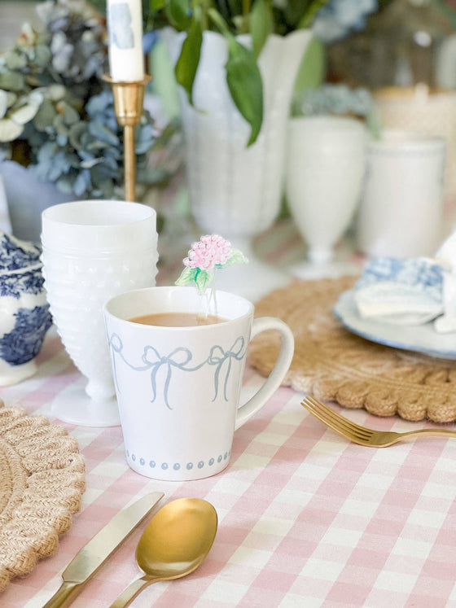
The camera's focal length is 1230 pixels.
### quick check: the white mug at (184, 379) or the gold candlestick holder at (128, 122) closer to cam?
The white mug is nearer.

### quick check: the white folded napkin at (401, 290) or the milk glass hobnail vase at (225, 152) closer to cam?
The white folded napkin is nearer.

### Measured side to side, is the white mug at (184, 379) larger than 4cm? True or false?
true

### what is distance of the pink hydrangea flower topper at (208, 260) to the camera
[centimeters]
Depth: 75.0cm.

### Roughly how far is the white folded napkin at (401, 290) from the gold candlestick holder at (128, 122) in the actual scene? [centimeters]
approx 24.3cm

